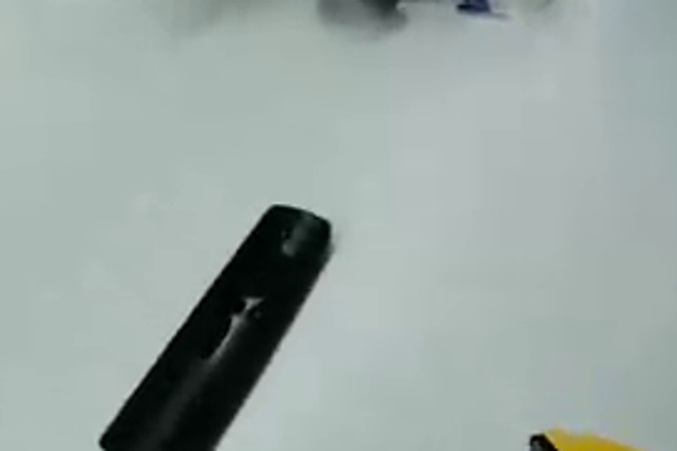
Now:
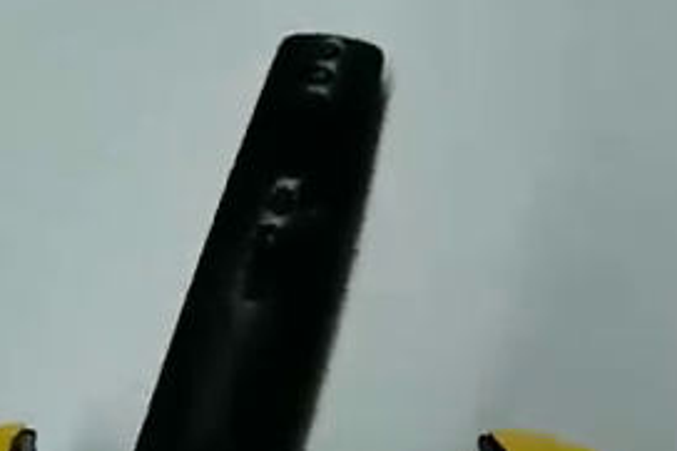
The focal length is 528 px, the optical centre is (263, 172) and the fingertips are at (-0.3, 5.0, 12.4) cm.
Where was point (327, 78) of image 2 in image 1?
[290, 239]
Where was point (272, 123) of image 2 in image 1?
[249, 261]
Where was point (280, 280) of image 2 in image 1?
[228, 354]
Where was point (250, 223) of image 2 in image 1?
[219, 318]
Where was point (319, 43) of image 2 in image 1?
[290, 215]
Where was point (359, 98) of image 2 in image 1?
[310, 255]
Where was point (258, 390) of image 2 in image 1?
[196, 413]
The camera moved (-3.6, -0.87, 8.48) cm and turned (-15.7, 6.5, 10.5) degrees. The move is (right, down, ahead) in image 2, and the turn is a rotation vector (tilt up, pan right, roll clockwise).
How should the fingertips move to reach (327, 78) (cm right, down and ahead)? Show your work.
Same point in image 1: (290, 239)
Lens distortion: small
With the camera's turn undone = (290, 239) rotated by (15.7, -6.5, -10.5) degrees = (228, 94)
Parallax in x = 228 - 327 = -99 px
Pixels from centre = 228 - 263 = -35 px
Depth = (focal length * move right - pixels from centre * move ahead) / parallax = (528 * (-3.6) - (-35) * 8.48) / (-99) = (-1900.8 - (-296.8)) / (-99) = -1604 / (-99) = 16.2 cm
Right of the camera = (x - centre x) * depth / focal length = (327 - 263) * 16.2 / 528 = 2.0 cm
Down from the camera = (y - centre y) * depth / focal length = (78 - 172) * 16.2 / 528 = -2.9 cm
Offset = (right, down, depth) - fingertips = (2.0, -2.9, 16.2) - (-0.3, 5.0, 12.4) = (2.3, -7.9, 3.8) cm
Between the fingers? no
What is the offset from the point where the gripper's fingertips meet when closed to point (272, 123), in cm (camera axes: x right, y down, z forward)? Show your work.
Same point in image 1: (249, 261)
Lens distortion: small
With the camera's turn undone = (249, 261) rotated by (15.7, -6.5, -10.5) degrees = (192, 123)
Parallax in x = 192 - 272 = -80 px
Pixels from centre = 192 - 263 = -71 px
Depth = (focal length * move right - pixels from centre * move ahead) / parallax = (528 * (-3.6) - (-71) * 8.48) / (-80) = (-1900.8 - (-602.08)) / (-80) = -1298.72 / (-80) = 16.2 cm
Right of the camera = (x - centre x) * depth / focal length = (272 - 263) * 16.2 / 528 = 0.3 cm
Down from the camera = (y - centre y) * depth / focal length = (123 - 172) * 16.2 / 528 = -1.5 cm
Offset = (right, down, depth) - fingertips = (0.3, -1.5, 16.2) - (-0.3, 5.0, 12.4) = (0.6, -6.5, 3.8) cm
Between the fingers? no
